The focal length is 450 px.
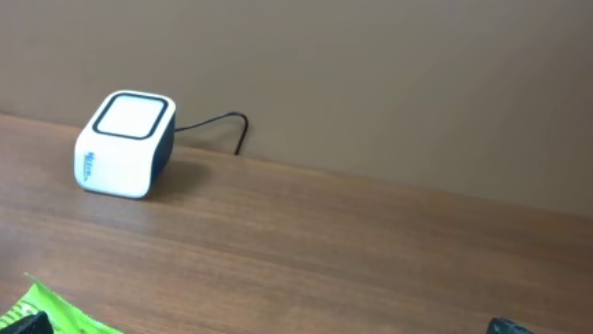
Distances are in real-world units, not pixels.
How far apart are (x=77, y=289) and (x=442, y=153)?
470 mm

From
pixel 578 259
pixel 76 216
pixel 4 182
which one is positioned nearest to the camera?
pixel 76 216

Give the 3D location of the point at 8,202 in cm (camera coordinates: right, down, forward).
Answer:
(-30.2, 3.7, 44.5)

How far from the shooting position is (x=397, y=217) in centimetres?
54.2

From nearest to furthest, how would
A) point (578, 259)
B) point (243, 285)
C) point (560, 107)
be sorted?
point (243, 285) → point (578, 259) → point (560, 107)

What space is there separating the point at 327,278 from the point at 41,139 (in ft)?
1.46

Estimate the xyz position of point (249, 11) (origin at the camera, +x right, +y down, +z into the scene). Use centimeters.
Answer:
(-6.1, -19.6, 56.3)

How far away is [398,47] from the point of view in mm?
562

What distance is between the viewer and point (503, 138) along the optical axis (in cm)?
59.4

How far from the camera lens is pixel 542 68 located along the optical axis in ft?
1.82

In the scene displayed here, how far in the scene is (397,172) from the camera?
62.8 centimetres

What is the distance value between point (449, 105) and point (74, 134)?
519 mm

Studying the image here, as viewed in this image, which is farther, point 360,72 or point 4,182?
point 360,72

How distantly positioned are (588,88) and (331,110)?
1.013 feet

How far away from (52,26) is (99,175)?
0.27 metres

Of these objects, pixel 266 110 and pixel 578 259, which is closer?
pixel 578 259

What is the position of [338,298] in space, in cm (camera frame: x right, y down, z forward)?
(3.6, 11.5, 39.1)

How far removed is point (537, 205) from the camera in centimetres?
62.5

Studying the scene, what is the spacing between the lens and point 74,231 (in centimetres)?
41.9

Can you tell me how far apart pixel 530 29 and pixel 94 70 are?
567 millimetres

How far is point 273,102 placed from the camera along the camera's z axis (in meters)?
0.61

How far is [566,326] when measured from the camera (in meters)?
0.41

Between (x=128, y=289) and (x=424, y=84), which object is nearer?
(x=128, y=289)
